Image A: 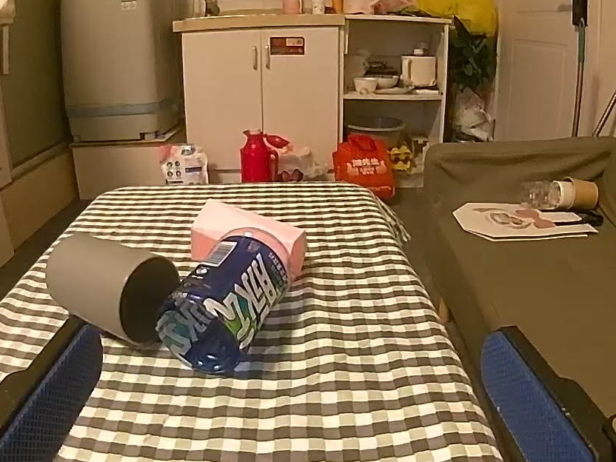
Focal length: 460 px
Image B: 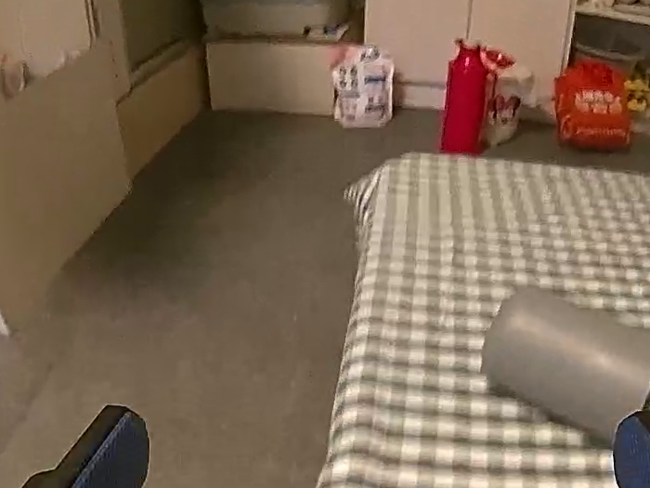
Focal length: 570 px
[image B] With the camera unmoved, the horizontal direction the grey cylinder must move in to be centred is left.
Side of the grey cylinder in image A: left.
